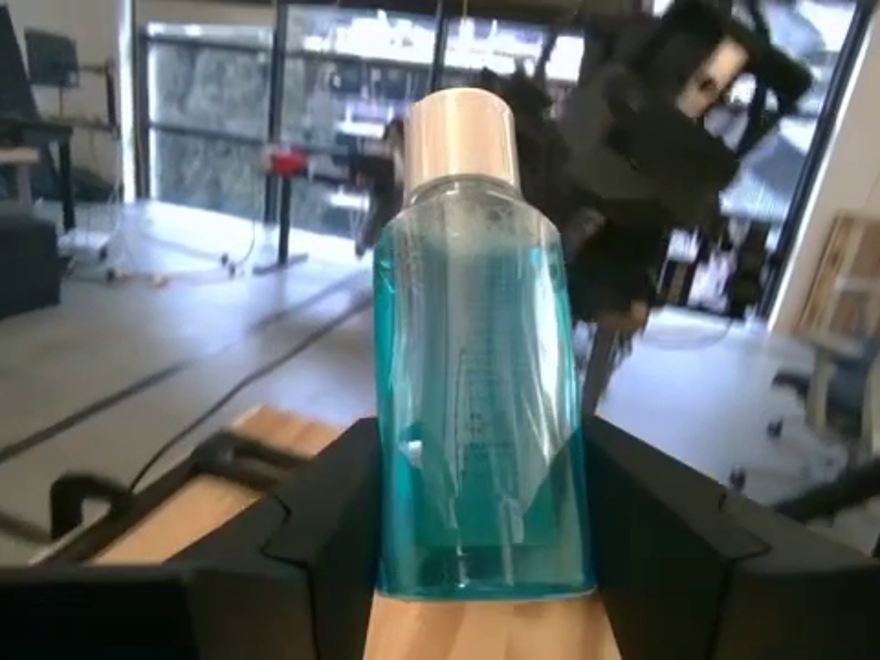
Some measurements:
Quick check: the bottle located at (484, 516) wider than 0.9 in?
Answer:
yes
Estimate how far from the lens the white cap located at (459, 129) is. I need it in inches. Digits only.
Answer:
4.4
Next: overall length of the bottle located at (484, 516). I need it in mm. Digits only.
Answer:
90
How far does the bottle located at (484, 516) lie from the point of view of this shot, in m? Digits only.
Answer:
0.088
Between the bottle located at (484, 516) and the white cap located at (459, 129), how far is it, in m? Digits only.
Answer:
0.070
